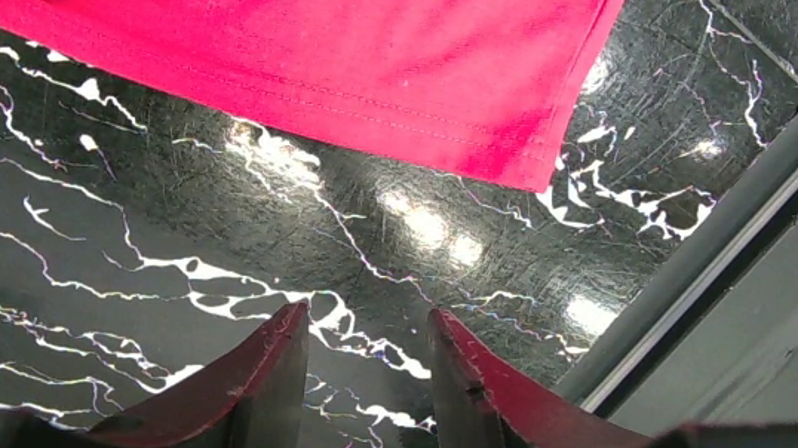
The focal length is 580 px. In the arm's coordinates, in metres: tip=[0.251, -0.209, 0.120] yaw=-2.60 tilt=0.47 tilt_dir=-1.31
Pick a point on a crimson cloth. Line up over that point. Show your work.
Crimson cloth: pixel (420, 24)
Spot straight below the gripper: (335, 187)
Offset right in the image ~ 0.032 m
Offset up in the image ~ 0.066 m
Image right, in the arm's axes = (cos(yaw), sin(yaw)) = (cos(-2.60), sin(-2.60)) = (-0.857, -0.516)
Image up, in the arm's axes = (-sin(yaw), cos(yaw)) = (0.516, -0.857)
Move = offset right * image right + offset up * image up = 0.032 * (-0.857, -0.516) + 0.066 * (0.516, -0.857) = (0.007, -0.073) m
New position = tip + move = (0.251, -0.209) + (0.007, -0.073) = (0.258, -0.282) m
Length of the move = sqrt(0.007**2 + (-0.073)**2) = 0.073 m
Lined up before moving (within 0.02 m)? 0.073 >= 0.02, so no
